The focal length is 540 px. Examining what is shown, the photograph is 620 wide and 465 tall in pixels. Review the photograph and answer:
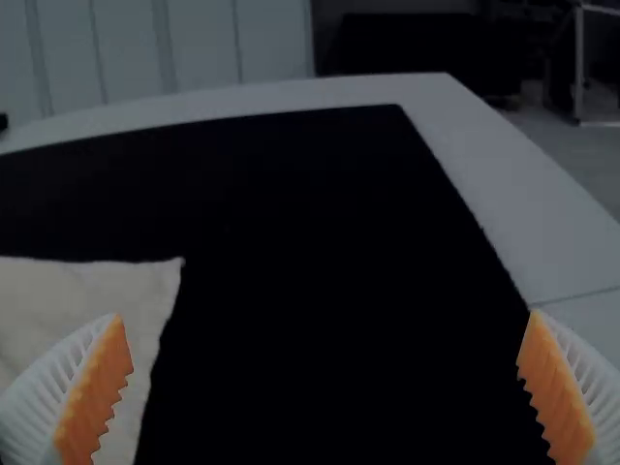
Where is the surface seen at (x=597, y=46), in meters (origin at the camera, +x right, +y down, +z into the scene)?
(2.239, -1.571, 3.425)

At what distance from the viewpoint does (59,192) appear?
2.133ft

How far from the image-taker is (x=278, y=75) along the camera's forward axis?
3434 mm

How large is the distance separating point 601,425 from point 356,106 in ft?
2.722

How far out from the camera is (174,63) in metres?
3.319

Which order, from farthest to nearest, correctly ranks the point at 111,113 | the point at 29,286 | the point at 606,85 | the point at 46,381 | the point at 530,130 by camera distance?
the point at 606,85
the point at 530,130
the point at 111,113
the point at 29,286
the point at 46,381

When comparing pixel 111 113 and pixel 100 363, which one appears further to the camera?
pixel 111 113

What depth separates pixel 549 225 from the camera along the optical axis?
0.538 m

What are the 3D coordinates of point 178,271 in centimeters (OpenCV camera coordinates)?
(-12.5, 2.6, 47.2)

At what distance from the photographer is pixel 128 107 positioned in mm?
1023

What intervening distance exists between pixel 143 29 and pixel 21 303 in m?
3.229

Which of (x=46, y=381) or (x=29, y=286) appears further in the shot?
(x=29, y=286)

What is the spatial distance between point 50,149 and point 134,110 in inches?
8.83

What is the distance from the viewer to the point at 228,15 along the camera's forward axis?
317.6 centimetres

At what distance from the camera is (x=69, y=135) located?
35.72 inches

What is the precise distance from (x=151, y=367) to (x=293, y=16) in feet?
10.662

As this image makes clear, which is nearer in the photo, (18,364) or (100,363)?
(100,363)

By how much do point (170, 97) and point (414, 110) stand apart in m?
0.505

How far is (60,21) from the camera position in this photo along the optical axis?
3.035 metres

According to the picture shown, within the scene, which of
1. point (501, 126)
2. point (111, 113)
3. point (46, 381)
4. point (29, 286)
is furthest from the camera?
point (111, 113)

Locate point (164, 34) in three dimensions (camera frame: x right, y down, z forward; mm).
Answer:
(-1021, -1389, 3198)

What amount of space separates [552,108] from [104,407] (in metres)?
3.666

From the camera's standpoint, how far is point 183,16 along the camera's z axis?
314.9 centimetres
